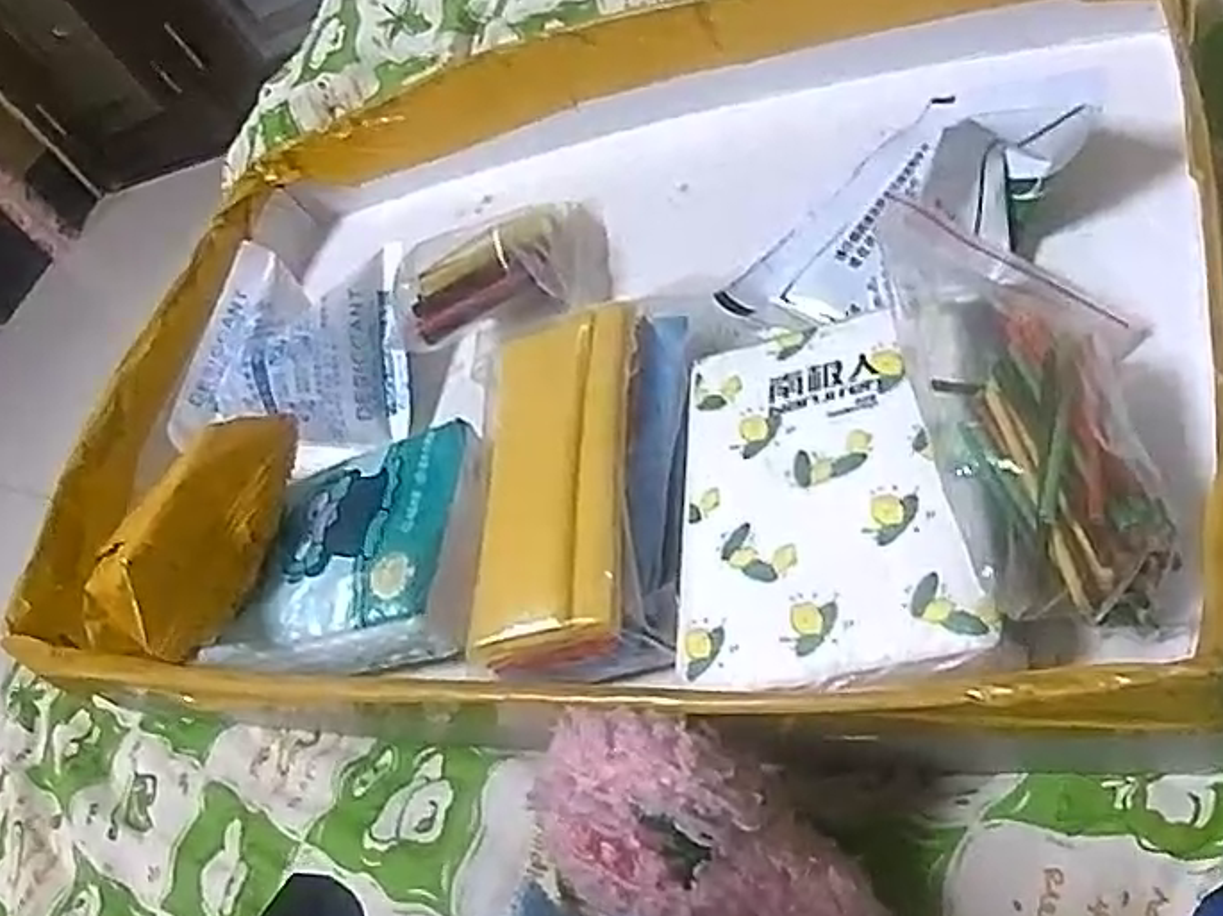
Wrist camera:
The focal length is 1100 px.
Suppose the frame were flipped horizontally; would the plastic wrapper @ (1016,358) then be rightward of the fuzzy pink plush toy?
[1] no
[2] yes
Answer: 1
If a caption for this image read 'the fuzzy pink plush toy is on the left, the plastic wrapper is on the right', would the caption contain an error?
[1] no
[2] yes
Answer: 1
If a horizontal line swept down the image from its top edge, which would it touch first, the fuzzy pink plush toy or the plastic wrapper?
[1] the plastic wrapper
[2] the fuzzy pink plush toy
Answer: 1
